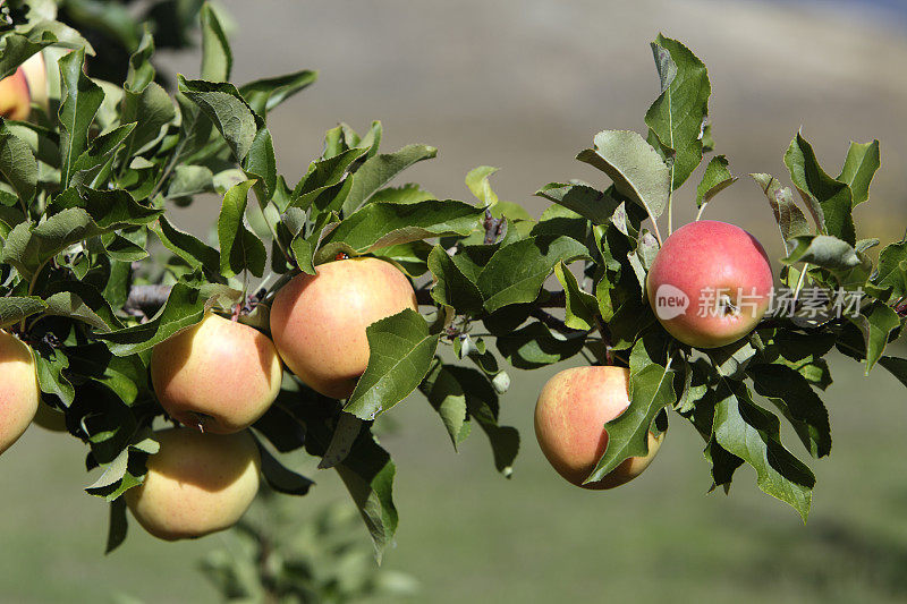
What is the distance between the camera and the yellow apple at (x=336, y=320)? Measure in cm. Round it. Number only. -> 65
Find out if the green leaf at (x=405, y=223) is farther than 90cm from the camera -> No
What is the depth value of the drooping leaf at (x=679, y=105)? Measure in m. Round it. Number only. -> 0.68
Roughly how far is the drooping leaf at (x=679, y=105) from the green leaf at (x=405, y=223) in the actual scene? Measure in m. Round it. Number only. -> 0.15
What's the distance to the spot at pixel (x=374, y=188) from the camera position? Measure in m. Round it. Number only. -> 0.71
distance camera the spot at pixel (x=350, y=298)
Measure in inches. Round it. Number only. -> 26
